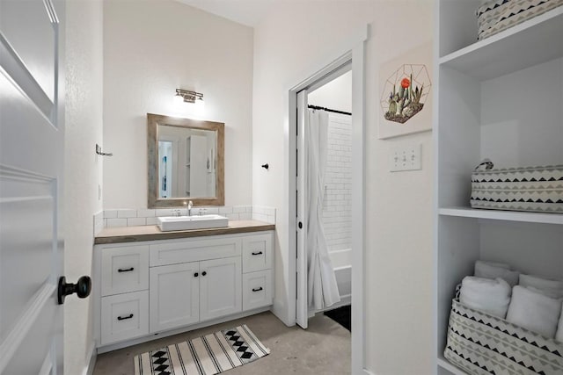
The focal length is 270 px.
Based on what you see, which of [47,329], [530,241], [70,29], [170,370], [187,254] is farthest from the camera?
[187,254]

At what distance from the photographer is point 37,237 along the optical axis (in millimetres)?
500

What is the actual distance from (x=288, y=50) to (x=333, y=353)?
8.17ft

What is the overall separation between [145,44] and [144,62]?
178mm

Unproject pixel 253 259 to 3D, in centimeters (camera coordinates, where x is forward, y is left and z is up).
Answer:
(253, 26, -67)

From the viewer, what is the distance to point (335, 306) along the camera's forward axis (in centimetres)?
278

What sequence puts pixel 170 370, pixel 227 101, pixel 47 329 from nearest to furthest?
pixel 47 329 < pixel 170 370 < pixel 227 101

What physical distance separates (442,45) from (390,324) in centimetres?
134

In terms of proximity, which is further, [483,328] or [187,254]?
[187,254]

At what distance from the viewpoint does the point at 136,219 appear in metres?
2.54

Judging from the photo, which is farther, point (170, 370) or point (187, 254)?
point (187, 254)

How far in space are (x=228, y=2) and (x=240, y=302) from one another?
2.87 metres

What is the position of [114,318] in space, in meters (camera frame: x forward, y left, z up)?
(1.99, 1.21, -0.95)

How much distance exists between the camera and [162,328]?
213 centimetres

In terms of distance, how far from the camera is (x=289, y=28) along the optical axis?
240cm

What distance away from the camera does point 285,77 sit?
2.48m

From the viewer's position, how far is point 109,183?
95.9 inches

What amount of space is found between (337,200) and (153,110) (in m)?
2.21

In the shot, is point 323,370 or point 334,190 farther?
point 334,190

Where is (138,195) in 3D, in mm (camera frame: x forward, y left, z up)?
(2562, 1337, -74)

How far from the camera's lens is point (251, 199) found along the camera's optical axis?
10.2 feet

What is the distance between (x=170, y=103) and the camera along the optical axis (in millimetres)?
2695

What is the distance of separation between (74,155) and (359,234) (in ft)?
5.07
